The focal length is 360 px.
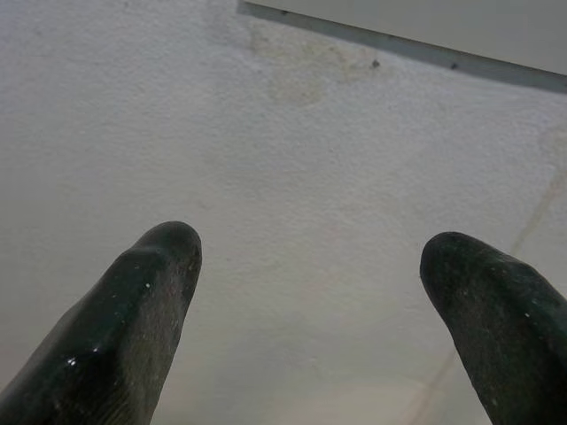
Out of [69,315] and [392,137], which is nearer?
[69,315]

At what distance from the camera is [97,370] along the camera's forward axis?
0.179 ft

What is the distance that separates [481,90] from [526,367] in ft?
0.71

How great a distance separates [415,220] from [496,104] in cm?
9.8

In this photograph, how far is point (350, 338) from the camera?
361 mm

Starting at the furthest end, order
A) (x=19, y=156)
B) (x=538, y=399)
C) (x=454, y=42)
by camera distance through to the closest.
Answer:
(x=19, y=156)
(x=454, y=42)
(x=538, y=399)

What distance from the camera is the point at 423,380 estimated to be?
40.3 centimetres

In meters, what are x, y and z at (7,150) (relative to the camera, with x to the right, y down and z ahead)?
(-0.193, -0.043, 0.247)

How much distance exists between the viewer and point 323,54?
22.0 cm

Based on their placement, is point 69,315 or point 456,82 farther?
point 456,82

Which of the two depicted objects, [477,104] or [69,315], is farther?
[477,104]

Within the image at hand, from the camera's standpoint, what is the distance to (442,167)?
26.3 cm

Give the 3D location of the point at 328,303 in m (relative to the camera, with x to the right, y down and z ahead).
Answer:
(0.037, 0.084, 0.334)

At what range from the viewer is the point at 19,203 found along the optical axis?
0.27 m

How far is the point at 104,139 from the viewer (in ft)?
0.80

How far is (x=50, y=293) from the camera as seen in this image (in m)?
0.32

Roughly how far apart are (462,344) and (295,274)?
9.22 inches

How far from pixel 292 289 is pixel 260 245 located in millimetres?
56

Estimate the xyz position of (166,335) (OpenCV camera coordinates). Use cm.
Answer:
(-2.6, 2.7, 7.8)

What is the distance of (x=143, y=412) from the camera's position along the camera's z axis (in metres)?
0.07

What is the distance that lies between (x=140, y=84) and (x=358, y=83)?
138mm

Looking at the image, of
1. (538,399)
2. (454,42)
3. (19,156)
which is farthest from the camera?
(19,156)

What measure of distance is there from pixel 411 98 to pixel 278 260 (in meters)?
0.16
